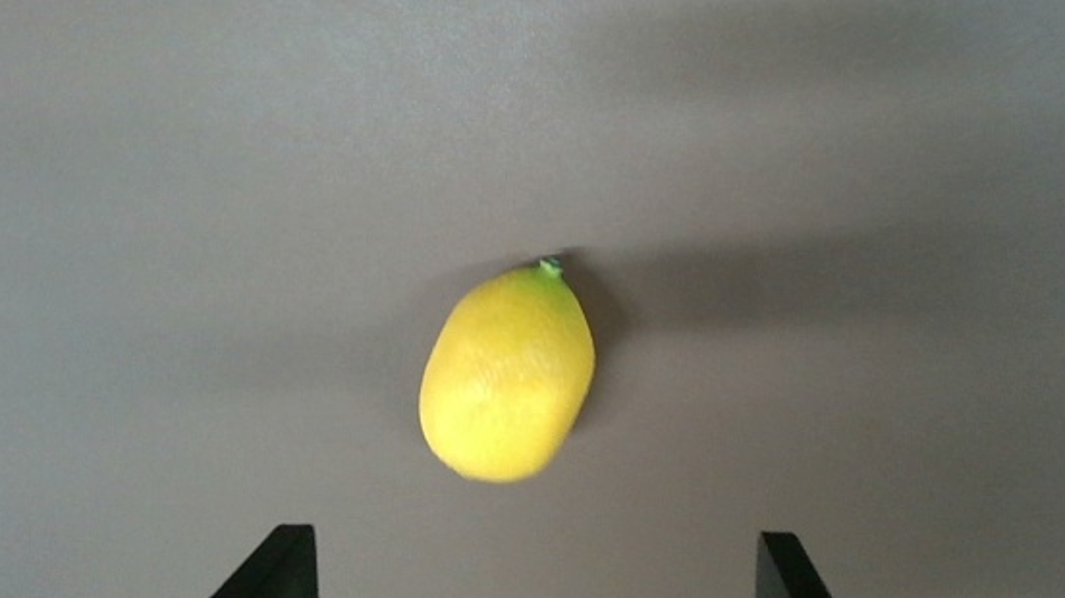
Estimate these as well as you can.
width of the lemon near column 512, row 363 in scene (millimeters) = 62
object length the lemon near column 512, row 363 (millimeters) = 87
